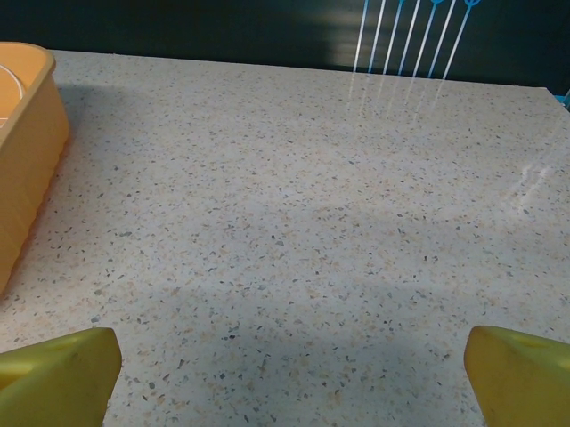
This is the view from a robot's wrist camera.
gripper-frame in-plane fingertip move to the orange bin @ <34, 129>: Left 0.165m and up 0.024m.
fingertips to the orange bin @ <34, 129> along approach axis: 0.156m.
